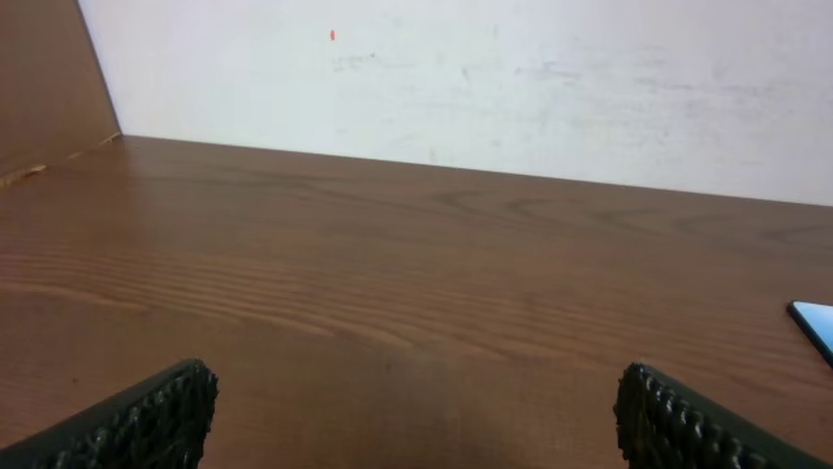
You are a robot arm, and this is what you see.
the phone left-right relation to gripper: right
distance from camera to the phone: 37cm
